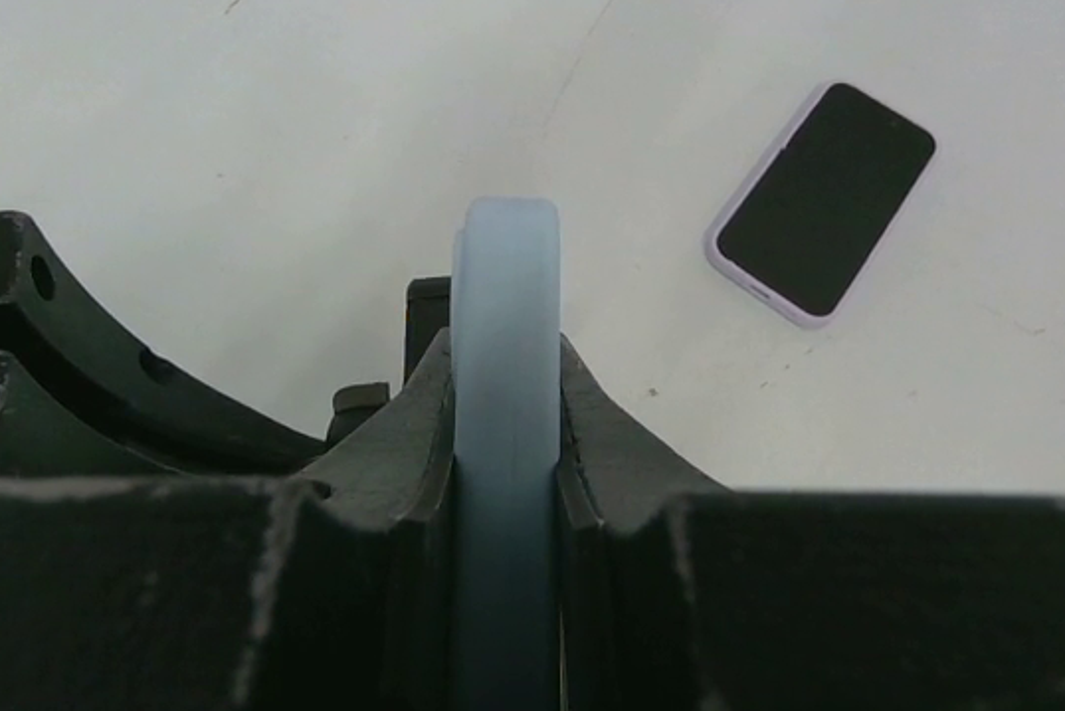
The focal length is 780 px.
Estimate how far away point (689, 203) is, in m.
0.425
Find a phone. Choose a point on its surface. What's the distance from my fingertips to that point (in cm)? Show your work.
Where the fingertips would meet: at (507, 350), depth ~ 14.9 cm
Phone: at (802, 226), depth ~ 41.2 cm
Ahead = object depth - fingertip depth = 41.2 - 14.9 = 26.3 cm
Right of the fingertips ~ 15.5 cm
Down from the fingertips ~ -3.6 cm
Total distance = sqrt(ahead**2 + right**2 + down**2) = sqrt(26.3**2 + 15.5**2 + (-3.6)**2) = 30.7 cm
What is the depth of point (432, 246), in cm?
40.7
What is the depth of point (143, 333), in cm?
38.1
